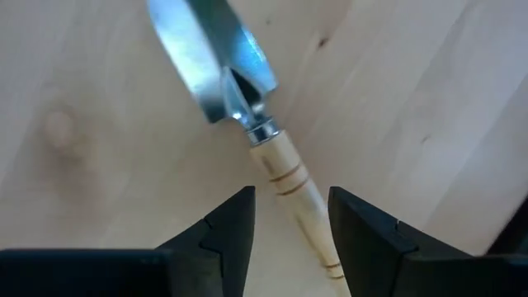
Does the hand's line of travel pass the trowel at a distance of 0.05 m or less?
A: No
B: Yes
A: No
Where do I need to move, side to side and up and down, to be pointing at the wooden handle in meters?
left: 0.006 m; up: 0.017 m
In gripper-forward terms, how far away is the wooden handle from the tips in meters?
0.005 m
